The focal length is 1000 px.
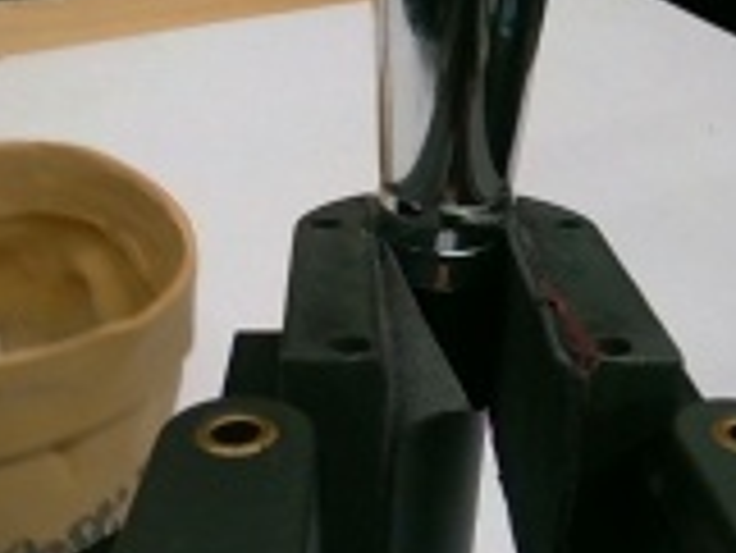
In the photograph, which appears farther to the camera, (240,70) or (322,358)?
(240,70)

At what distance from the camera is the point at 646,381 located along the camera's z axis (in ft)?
0.245

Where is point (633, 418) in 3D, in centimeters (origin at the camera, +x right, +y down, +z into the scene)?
(2.0, 1.1, 7.5)

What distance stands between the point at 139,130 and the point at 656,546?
31.8 centimetres

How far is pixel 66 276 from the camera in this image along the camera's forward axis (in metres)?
0.213

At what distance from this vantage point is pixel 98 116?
36.8cm

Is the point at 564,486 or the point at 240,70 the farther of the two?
the point at 240,70

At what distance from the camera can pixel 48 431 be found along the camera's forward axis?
0.524 feet

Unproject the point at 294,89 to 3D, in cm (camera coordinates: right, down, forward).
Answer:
(-3.1, -7.9, 41.6)

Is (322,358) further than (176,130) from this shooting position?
No

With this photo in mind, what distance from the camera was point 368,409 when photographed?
76 millimetres

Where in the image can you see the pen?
(464, 143)

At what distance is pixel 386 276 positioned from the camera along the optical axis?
9.5 centimetres

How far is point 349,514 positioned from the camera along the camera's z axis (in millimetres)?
78

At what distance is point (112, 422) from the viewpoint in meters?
0.172

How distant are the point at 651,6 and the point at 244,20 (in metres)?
0.265

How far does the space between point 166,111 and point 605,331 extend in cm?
32.3

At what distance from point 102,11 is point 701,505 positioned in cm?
47.8
